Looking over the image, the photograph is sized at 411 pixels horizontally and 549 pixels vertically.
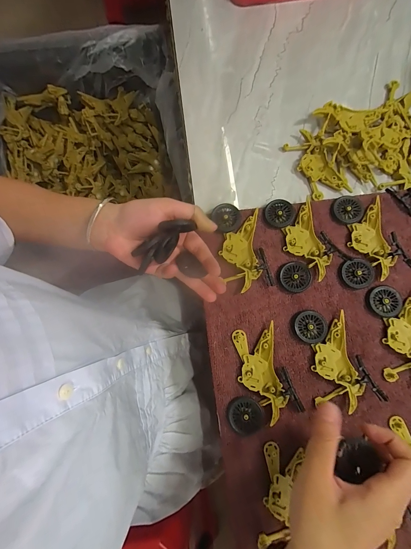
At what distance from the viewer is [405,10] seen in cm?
39.3

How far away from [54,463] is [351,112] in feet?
1.576

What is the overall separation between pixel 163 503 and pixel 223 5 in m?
0.761

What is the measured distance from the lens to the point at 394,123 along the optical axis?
338 millimetres

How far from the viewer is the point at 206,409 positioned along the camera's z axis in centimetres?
38.3

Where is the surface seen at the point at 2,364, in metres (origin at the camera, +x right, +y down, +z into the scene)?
(-0.129, 0.057, 0.161)

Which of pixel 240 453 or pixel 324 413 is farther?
pixel 240 453

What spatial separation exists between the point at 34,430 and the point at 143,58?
636mm

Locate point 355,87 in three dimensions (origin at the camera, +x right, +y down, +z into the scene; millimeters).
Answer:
(219, -273, 370)

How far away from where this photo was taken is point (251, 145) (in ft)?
1.161

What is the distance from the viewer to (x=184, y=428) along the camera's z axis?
35.2cm

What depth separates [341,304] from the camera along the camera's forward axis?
0.305 meters

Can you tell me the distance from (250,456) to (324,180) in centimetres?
34.2

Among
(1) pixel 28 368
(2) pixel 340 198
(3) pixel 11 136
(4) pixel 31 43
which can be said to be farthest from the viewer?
(3) pixel 11 136

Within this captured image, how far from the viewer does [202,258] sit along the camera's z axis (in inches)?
10.52

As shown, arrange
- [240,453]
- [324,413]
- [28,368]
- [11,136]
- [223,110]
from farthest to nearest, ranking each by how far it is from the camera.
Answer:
[11,136] → [223,110] → [240,453] → [324,413] → [28,368]

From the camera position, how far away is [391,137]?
12.90 inches

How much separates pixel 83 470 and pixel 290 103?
472mm

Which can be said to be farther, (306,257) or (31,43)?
(31,43)

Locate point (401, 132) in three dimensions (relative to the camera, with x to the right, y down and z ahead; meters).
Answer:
(0.261, -0.188, 0.337)

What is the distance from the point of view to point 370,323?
0.978 feet
